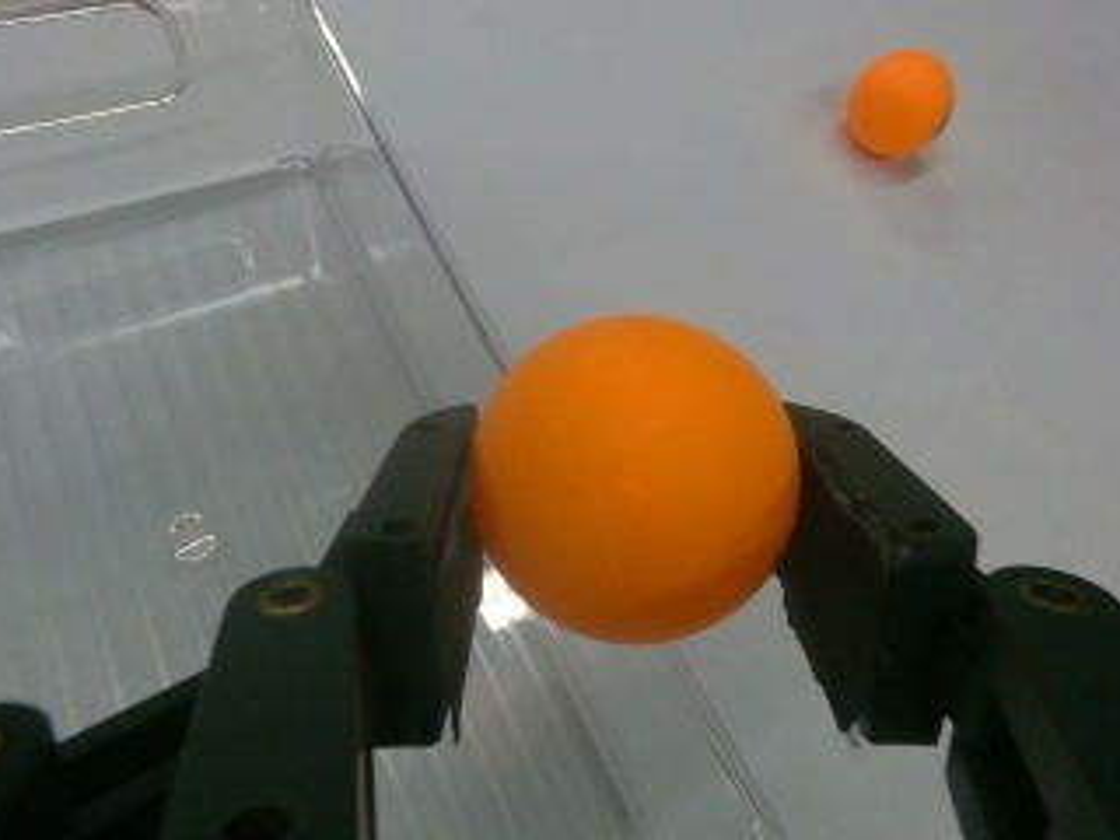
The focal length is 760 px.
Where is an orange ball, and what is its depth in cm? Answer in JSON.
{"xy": [901, 103], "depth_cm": 29.1}
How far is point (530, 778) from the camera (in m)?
0.19
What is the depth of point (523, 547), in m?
0.08
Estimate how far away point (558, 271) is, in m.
0.27
